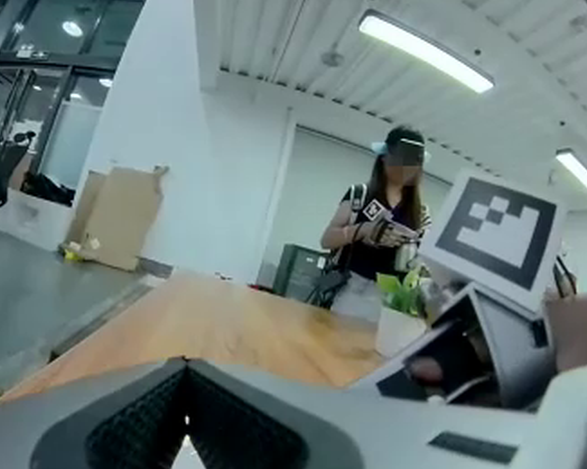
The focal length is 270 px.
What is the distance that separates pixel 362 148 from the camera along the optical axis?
371.2 cm

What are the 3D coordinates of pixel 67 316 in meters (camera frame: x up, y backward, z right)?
(-0.494, -1.128, -1.204)

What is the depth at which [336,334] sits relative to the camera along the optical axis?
0.692 meters

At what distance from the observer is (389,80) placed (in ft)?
9.201

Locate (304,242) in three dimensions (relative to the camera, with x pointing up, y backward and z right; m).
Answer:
(-0.099, -3.448, 0.133)

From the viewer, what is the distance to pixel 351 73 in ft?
9.182

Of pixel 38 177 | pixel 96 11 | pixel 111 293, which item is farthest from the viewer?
pixel 96 11

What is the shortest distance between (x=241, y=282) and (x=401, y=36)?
2800mm

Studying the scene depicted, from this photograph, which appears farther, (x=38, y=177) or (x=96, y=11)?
(x=96, y=11)

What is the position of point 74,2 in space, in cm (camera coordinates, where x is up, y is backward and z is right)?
(406.2, -267.4, -325.4)

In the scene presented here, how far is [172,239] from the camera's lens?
9.638 feet

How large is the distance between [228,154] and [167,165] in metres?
0.753

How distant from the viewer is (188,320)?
43.9cm

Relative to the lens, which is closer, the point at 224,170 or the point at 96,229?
the point at 96,229

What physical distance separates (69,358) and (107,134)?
135.46 inches

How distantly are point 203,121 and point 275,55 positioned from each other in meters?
1.139

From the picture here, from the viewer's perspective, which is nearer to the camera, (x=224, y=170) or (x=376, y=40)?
(x=376, y=40)

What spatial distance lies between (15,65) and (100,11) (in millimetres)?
1708

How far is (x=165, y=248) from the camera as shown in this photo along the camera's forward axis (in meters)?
2.913

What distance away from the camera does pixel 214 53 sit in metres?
2.353

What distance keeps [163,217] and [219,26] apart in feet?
6.955

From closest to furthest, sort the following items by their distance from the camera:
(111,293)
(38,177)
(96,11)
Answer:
1. (111,293)
2. (38,177)
3. (96,11)

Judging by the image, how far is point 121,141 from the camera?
2711 millimetres
